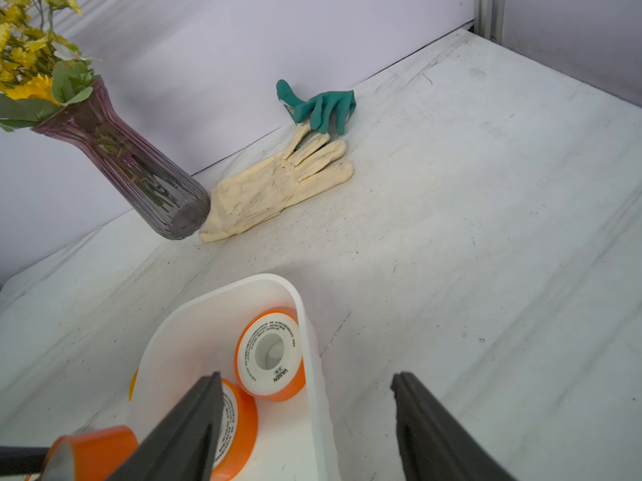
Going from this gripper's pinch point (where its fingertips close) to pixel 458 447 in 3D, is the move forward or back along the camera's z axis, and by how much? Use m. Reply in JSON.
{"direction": "back", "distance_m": 0.030}

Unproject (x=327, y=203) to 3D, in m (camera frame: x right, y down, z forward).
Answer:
(0.008, -0.048, 0.363)

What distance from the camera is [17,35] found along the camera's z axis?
0.259 m

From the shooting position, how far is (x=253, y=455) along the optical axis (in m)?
0.226

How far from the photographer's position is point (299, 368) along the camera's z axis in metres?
0.230

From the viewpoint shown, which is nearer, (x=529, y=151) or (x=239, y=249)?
(x=529, y=151)

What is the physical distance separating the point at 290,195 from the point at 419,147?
18.2 centimetres

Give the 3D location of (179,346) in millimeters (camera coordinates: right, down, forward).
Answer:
(-144, 100, 267)

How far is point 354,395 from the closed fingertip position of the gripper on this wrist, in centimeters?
15.3

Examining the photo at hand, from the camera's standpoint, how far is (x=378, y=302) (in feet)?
0.870

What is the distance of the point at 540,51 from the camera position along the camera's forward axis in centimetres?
41.9

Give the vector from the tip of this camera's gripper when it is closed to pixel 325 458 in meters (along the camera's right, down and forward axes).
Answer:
(0.008, 0.067, 0.060)

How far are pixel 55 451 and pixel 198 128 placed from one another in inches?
18.37

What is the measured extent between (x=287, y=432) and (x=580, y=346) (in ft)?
0.732

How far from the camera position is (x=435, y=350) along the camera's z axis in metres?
0.227

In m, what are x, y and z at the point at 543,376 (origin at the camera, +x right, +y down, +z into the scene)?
(0.152, 0.087, 0.198)

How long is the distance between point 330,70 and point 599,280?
44.4 centimetres

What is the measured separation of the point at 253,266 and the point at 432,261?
0.211 m

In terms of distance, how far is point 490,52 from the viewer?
41.2 cm

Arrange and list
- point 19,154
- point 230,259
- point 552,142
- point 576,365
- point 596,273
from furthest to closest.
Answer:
point 19,154
point 230,259
point 552,142
point 596,273
point 576,365

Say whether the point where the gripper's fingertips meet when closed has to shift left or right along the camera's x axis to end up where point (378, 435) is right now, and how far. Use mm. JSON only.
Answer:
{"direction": "right", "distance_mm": 49}

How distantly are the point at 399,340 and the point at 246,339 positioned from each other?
0.468 ft

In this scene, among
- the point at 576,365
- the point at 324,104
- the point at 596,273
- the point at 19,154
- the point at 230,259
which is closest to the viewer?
the point at 576,365

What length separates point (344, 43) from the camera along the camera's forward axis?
0.449m

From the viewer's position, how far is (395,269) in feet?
0.912

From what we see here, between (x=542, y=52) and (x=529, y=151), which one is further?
(x=542, y=52)

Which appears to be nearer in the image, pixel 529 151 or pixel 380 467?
pixel 380 467
